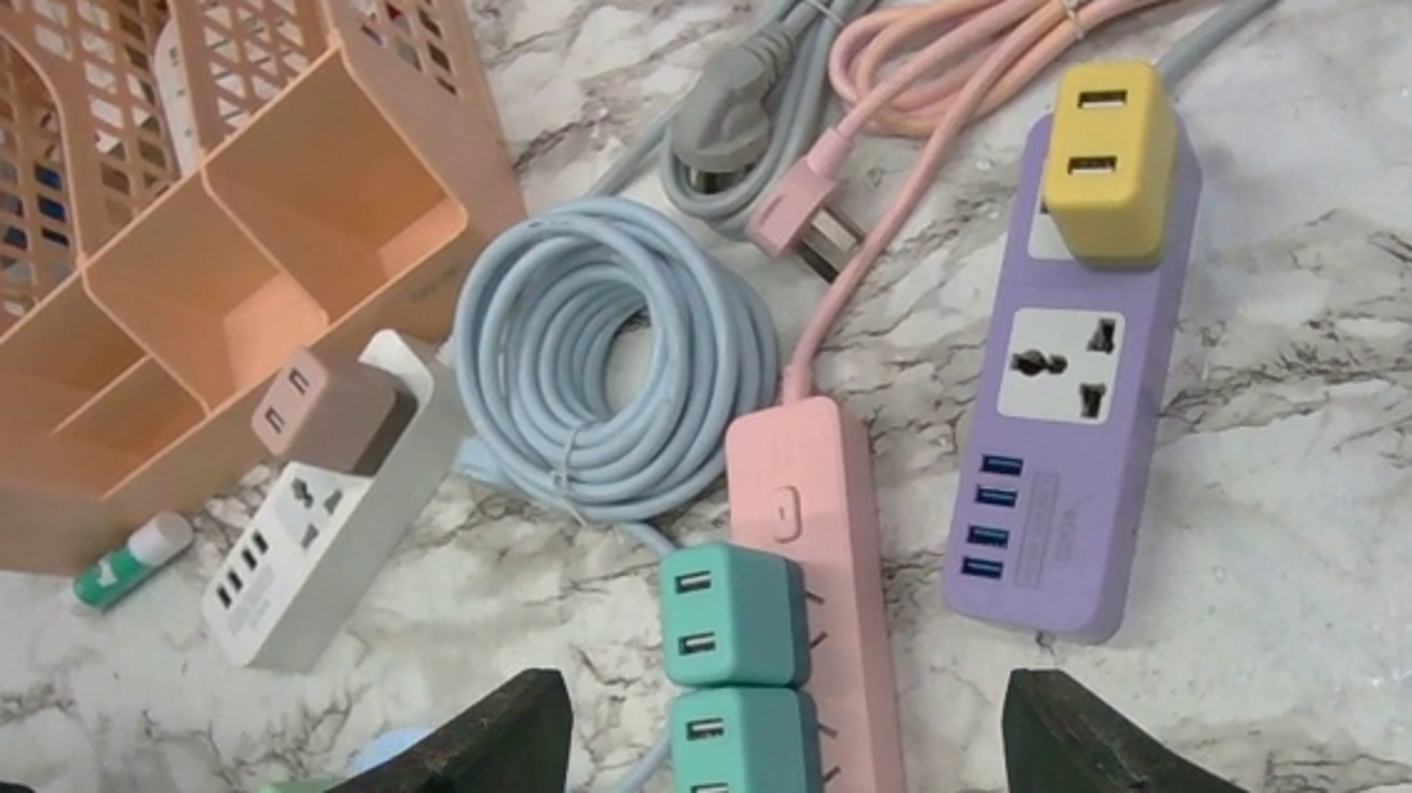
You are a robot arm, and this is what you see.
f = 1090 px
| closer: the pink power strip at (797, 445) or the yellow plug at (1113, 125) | the yellow plug |
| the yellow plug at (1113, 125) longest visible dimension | 53 millimeters |
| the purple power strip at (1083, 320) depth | 318 millimeters |
